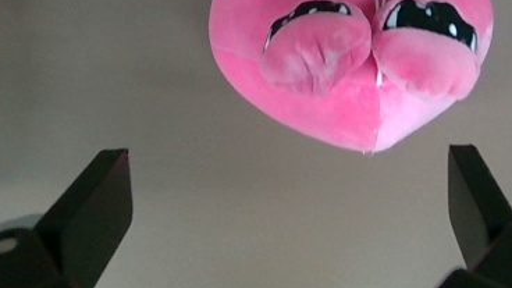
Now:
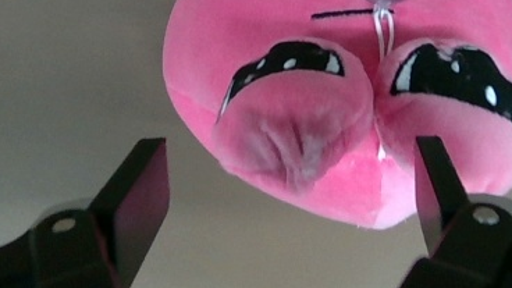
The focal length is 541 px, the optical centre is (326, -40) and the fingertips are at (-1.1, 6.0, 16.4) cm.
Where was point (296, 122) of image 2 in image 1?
[320, 42]
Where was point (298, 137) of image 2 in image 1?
[321, 52]
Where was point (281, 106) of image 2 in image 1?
[309, 33]
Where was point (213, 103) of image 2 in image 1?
[253, 53]
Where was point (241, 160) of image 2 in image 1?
[282, 75]
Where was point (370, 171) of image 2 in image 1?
[371, 96]
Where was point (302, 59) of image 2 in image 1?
[321, 7]
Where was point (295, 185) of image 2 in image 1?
[320, 87]
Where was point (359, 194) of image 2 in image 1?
[364, 115]
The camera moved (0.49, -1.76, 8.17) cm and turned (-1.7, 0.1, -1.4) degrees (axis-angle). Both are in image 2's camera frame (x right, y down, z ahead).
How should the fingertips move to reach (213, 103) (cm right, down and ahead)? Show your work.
In image 1: (253, 53)
Lens distortion: small
Without the rotation = (253, 53) rotated by (1.7, -0.1, 1.4) degrees = (250, 35)
Disparity in y = 35 - 103 = -68 px
Pixels from centre = 35 - (-40) = 75 px
Depth = (focal length * move down - pixels from centre * move ahead) / disparity = (541 * (-1.76) - 75 * 8.17) / (-68) = (-952.16 - 612.75) / (-68) = -1564.91 / (-68) = 23.0 cm
Right of the camera = (x - centre x) * depth / focal length = (213 - 326) * 23.0 / 541 = -4.8 cm
Down from the camera = (y - centre y) * depth / focal length = (103 - (-40)) * 23.0 / 541 = 6.1 cm
Offset = (right, down, depth) - fingertips = (-4.8, 6.1, 23.0) - (-1.1, 6.0, 16.4) = (-3.7, 0.1, 6.6) cm
Would the fingertips close on that exact spot? no
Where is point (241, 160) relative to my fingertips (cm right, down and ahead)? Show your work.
In image 1: (282, 75)
Lens distortion: small
Without the rotation = (282, 75) rotated by (1.7, -0.1, 1.4) degrees = (279, 57)
Disparity in y = 57 - 160 = -103 px
Pixels from centre = 57 - (-40) = 97 px
Depth = (focal length * move down - pixels from centre * move ahead) / disparity = (541 * (-1.76) - 97 * 8.17) / (-103) = (-952.16 - 792.49) / (-103) = -1744.65 / (-103) = 16.9 cm
Right of the camera = (x - centre x) * depth / focal length = (241 - 326) * 16.9 / 541 = -2.7 cm
Down from the camera = (y - centre y) * depth / focal length = (160 - (-40)) * 16.9 / 541 = 6.2 cm
Offset = (right, down, depth) - fingertips = (-2.7, 6.2, 16.9) - (-1.1, 6.0, 16.4) = (-1.6, 0.2, 0.5) cm
Would the fingertips close on that exact spot? yes
